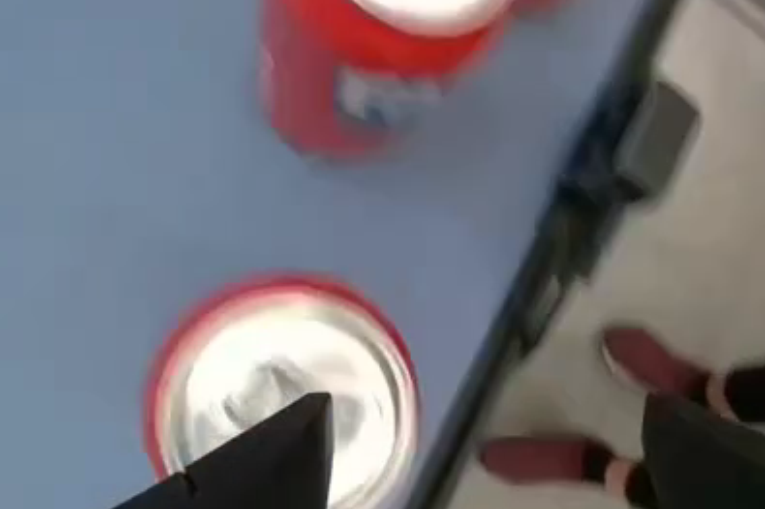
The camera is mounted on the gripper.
Give me the fingertip distance to the placed can seen at <285, 337>. Use centimetres.
Straight-line range from the fingertips to the placed can seen at <285, 337>: 4.9 centimeters.

